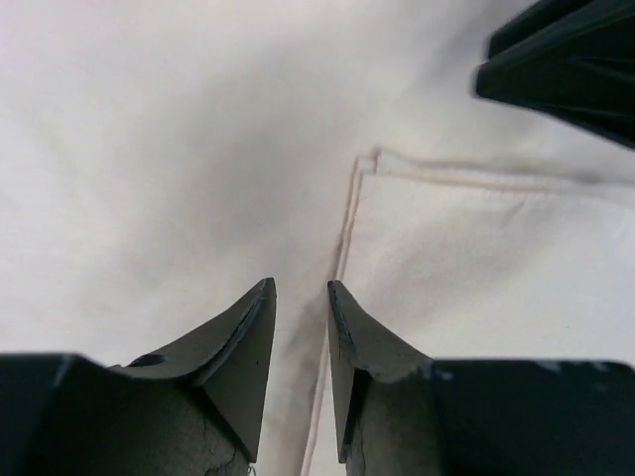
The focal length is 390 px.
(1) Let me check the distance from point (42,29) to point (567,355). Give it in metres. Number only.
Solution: 0.392
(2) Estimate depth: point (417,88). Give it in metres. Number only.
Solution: 0.232
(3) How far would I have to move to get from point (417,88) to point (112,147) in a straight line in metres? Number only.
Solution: 0.174
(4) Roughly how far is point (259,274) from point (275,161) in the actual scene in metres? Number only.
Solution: 0.066
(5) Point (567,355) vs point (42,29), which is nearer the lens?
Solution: point (42,29)
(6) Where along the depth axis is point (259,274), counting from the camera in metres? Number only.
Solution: 0.230
